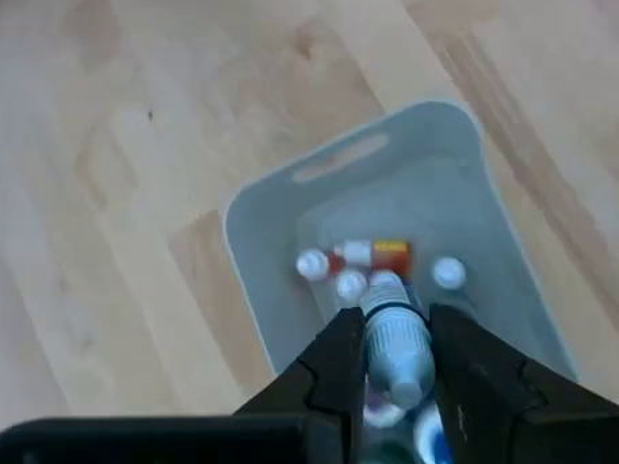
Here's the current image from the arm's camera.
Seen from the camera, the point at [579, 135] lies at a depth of 25.5 cm.
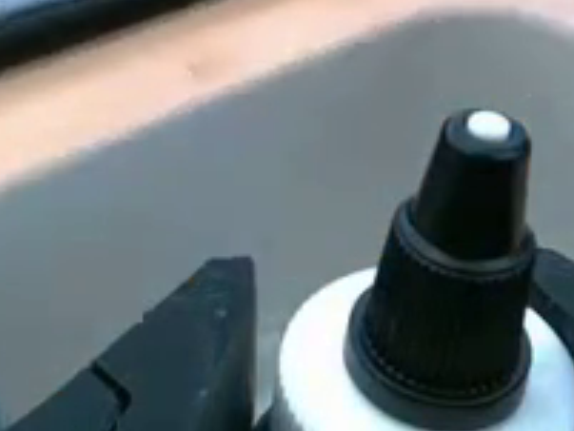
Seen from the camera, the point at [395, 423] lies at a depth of 7.8 cm.
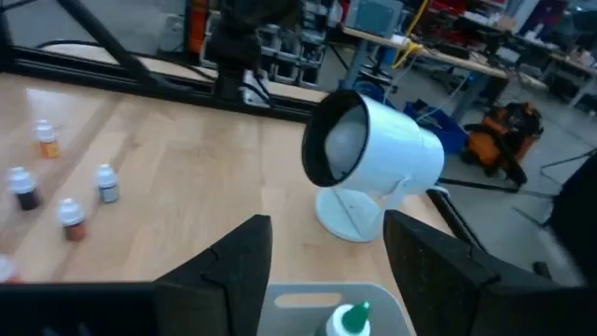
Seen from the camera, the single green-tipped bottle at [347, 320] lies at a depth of 19.7 cm.
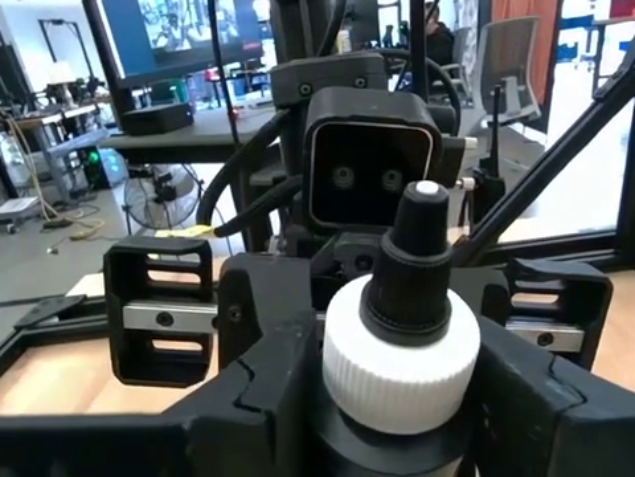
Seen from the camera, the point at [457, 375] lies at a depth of 7.2 cm.
